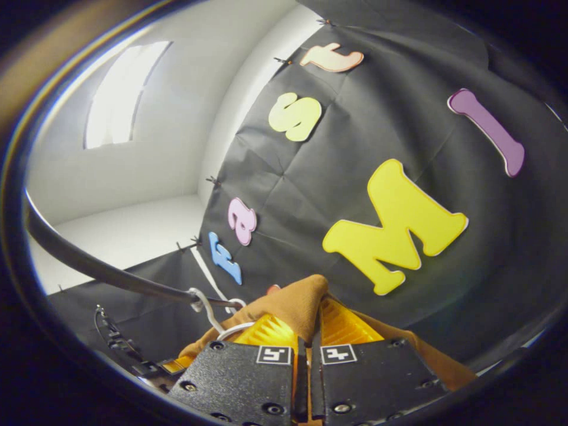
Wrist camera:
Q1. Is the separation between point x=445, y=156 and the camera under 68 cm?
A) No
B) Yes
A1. B

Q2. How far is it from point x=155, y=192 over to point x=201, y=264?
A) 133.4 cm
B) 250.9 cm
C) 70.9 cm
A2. A

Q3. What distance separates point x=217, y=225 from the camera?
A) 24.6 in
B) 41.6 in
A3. B

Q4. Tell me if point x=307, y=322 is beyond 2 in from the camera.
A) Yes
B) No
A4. A

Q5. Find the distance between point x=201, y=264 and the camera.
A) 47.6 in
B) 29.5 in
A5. A

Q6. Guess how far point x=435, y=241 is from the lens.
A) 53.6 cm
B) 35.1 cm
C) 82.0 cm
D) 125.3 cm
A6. B

